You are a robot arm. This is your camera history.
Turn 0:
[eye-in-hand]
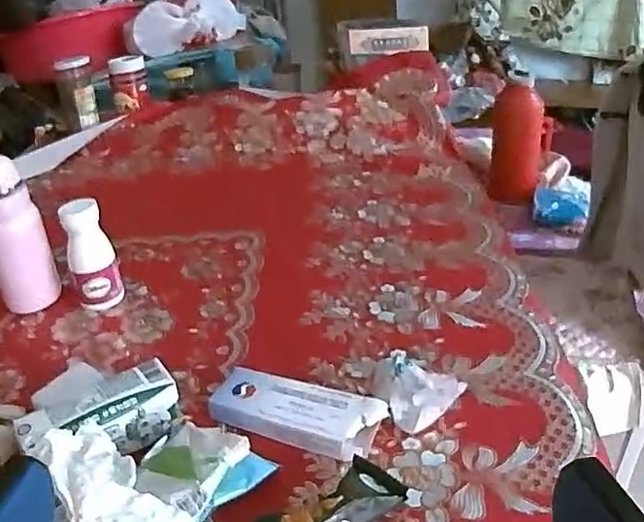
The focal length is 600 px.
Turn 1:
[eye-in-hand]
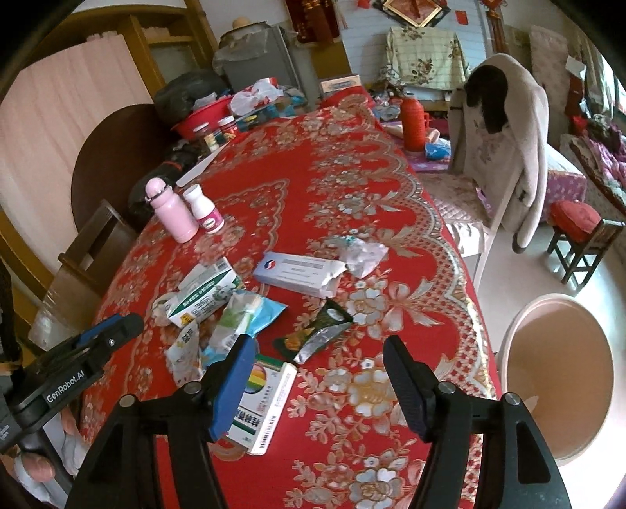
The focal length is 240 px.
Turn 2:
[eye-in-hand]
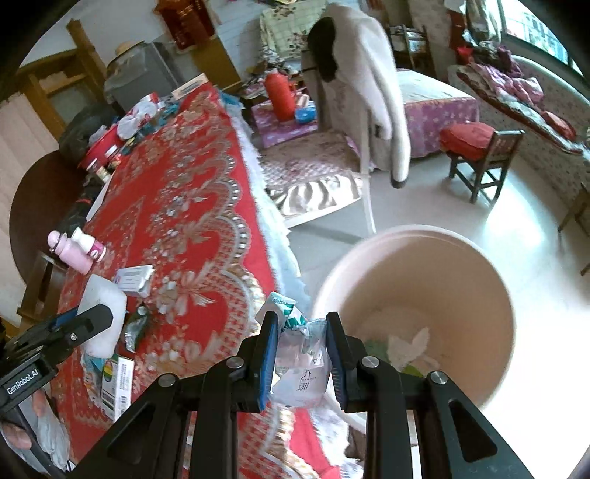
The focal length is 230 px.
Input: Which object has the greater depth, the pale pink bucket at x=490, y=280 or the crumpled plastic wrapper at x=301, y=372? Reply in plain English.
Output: The pale pink bucket, I'd say.
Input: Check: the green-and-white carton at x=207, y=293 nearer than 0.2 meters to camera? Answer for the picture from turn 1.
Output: nope
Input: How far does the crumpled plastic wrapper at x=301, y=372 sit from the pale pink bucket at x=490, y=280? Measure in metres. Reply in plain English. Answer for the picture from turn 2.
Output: Looks like 0.27 meters.
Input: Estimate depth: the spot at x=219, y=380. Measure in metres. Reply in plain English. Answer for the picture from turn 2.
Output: Looks like 0.07 meters.
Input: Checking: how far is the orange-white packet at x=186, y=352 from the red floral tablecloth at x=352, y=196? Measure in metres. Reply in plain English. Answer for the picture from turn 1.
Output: Close to 0.38 meters.
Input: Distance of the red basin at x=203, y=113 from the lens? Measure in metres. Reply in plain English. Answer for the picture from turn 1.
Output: Its depth is about 1.03 meters.
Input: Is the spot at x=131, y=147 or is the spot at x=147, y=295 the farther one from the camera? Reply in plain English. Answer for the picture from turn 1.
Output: Farther: the spot at x=131, y=147
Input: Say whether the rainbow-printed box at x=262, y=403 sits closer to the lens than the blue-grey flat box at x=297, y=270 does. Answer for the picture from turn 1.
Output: yep
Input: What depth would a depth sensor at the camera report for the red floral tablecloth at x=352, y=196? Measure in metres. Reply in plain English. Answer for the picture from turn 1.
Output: 0.43 meters from the camera.
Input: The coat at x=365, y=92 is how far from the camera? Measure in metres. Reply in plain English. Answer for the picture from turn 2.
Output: It's about 0.41 meters away.
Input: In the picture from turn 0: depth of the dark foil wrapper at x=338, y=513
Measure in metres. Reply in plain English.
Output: 0.33 meters, roughly.
